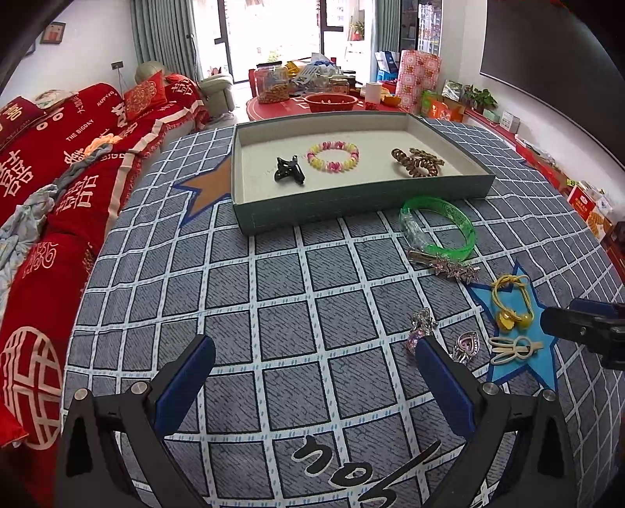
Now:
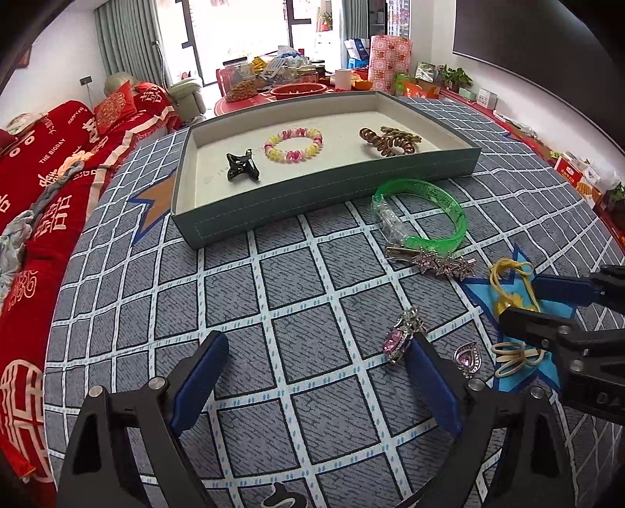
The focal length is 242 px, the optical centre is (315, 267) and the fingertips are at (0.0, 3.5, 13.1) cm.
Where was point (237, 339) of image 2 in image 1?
[284, 312]
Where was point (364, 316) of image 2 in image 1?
[389, 302]
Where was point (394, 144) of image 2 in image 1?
[421, 165]
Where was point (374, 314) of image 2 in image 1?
[397, 301]
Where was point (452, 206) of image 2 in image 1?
[465, 224]
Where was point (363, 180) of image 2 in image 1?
[393, 194]
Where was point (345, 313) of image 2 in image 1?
[375, 299]
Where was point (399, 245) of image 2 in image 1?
[420, 251]
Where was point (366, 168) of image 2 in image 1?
[396, 185]
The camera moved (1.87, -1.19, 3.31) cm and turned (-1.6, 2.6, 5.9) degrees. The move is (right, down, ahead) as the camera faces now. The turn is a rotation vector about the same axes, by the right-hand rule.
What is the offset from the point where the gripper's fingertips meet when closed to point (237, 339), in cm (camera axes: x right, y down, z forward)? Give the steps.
Same point in image 1: (284, 312)
Lens distortion: too large to triangulate
Depth by eye ≈ 12.4 cm
Right of the camera ≈ -4.3 cm
Down from the camera ≈ 4.0 cm
Offset = (right, down, depth) − fingertips = (-4.3, 4.0, 12.4) − (0.0, 3.5, 13.1) = (-4.3, 0.5, -0.7) cm
Between the fingers? maybe
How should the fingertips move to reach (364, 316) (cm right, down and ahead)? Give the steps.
Same point in image 1: (389, 302)
Lens distortion: small
With the camera's turn undone = (389, 302) rotated by (1.6, -2.6, -5.9) degrees = (380, 288)
Disparity in y = 288 − 316 = -28 px
Pixels from centre = 288 − 267 = 21 px
Depth = (focal length × move down − pixels from centre × move ahead) ÷ disparity = (242 × (-1.19) − 21 × 3.31) ÷ (-28) = (-287.98 − 69.51) ÷ (-28) = -357.49 ÷ (-28) = 12.8 cm
Right of the camera ≈ 2.7 cm
Down from the camera ≈ 2.7 cm
Offset = (right, down, depth) − fingertips = (2.7, 2.7, 12.8) − (0.0, 3.5, 13.1) = (2.7, -0.8, -0.3) cm
Between the fingers? maybe
